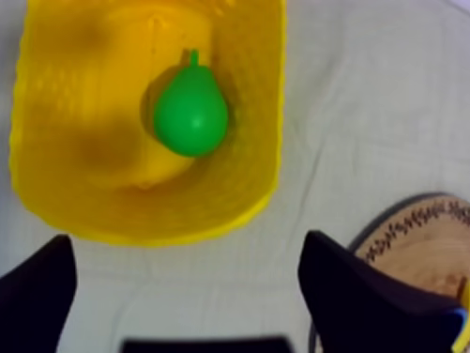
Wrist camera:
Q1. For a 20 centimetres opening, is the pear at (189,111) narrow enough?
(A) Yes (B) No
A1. A

